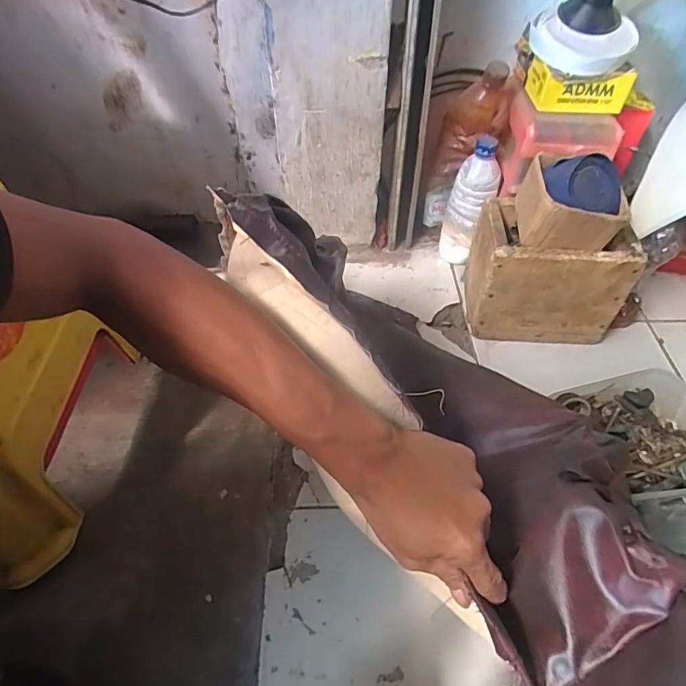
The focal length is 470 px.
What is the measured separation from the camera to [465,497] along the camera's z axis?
1.083 ft

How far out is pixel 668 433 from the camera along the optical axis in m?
0.581

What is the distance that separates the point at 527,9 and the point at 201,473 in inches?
31.81

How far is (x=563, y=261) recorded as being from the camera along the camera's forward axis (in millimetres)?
618

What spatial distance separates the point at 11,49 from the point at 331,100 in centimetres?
46.7

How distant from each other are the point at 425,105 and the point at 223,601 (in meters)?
0.711

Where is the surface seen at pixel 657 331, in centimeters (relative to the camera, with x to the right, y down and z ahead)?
(51.8, -2.0, 77.2)

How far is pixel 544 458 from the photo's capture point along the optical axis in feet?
1.523

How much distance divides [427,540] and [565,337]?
0.511 metres

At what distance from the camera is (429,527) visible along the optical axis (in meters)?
0.322

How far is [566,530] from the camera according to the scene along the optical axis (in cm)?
36.9

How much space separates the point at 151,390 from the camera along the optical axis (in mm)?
677

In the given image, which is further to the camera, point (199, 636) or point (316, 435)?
point (199, 636)

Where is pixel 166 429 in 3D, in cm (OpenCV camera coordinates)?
(-24.2, 11.9, 64.1)

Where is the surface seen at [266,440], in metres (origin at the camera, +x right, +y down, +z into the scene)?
(-0.104, 0.134, 0.640)

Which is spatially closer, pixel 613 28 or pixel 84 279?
pixel 84 279

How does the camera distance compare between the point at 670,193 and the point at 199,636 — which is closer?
the point at 199,636

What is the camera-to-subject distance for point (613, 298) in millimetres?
657

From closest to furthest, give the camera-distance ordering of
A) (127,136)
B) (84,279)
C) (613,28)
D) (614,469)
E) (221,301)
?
1. (84,279)
2. (221,301)
3. (614,469)
4. (613,28)
5. (127,136)

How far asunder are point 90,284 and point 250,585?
1.260 ft

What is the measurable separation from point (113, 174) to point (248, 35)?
0.354m

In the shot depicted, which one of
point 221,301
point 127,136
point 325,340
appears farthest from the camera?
point 127,136

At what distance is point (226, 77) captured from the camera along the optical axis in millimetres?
711
